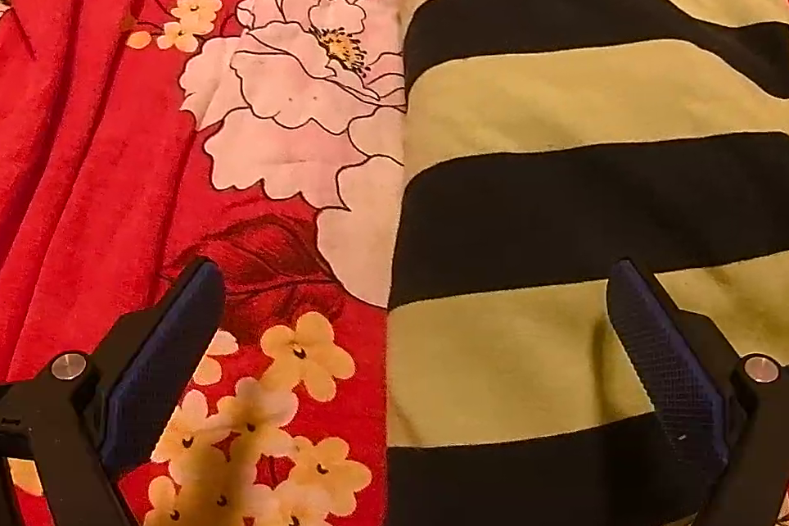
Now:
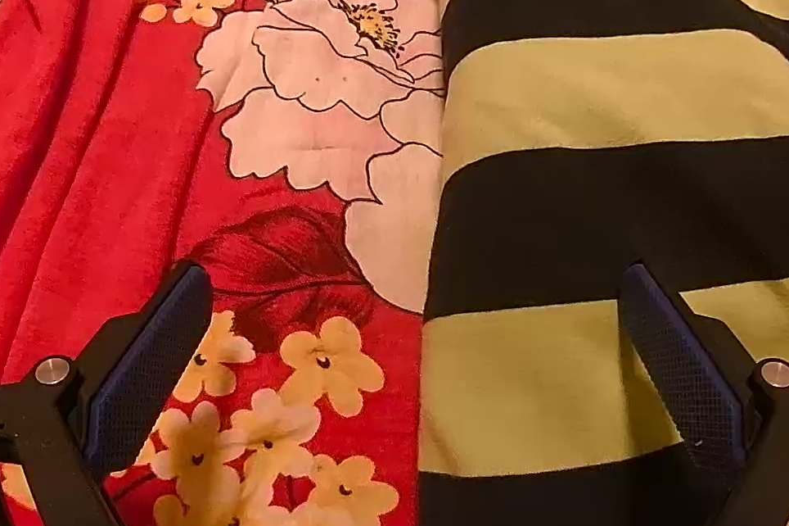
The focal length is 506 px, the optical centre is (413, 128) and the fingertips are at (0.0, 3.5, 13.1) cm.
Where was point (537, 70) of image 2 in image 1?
[488, 85]
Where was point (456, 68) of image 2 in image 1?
[414, 85]
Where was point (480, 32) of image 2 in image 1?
[436, 51]
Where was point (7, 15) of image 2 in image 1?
[1, 43]
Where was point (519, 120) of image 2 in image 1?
[470, 131]
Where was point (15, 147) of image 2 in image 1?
[14, 166]
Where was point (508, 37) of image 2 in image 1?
[460, 55]
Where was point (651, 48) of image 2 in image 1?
[593, 60]
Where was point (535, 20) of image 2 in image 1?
[487, 38]
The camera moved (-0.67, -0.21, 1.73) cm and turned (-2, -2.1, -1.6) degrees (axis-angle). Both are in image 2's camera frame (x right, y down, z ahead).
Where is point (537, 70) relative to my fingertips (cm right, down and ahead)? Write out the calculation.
Same point in image 1: (488, 85)
Lens distortion: too large to triangulate
Estimated depth ≈ 14.4 cm
Right of the camera = (x − centre x) × depth ÷ focal length = (537 − 413) × 14.4 ÷ 506 = 3.5 cm
Down from the camera = (y − centre y) × depth ÷ focal length = (70 − 128) × 14.4 ÷ 506 = -1.7 cm
Offset = (right, down, depth) − fingertips = (3.5, -1.7, 14.4) − (0.0, 3.5, 13.1) = (3.5, -5.2, 1.3) cm
Would closing now pinch that exact spot? no
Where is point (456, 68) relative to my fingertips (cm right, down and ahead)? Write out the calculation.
Same point in image 1: (414, 85)
Lens distortion: small
Corrected for the turn = (414, 85) rotated by (2, 2.1, 1.6) degrees = (434, 67)
Parallax in x = 434 − 456 = -22 px
Pixels from centre = 434 − 413 = 21 px
Depth = (focal length × move right − pixels from centre × move ahead) ÷ parallax = (506 × (-0.67) − 21 × 1.73) ÷ (-22) = (-339.02 − 36.33) ÷ (-22) = -375.35 ÷ (-22) = 17.1 cm
Right of the camera = (x − centre x) × depth ÷ focal length = (456 − 413) × 17.1 ÷ 506 = 1.5 cm
Down from the camera = (y − centre y) × depth ÷ focal length = (68 − 128) × 17.1 ÷ 506 = -2.0 cm
Offset = (right, down, depth) − fingertips = (1.5, -2.0, 17.1) − (0.0, 3.5, 13.1) = (1.5, -5.5, 4.0) cm
Would closing now pinch that exact spot? no
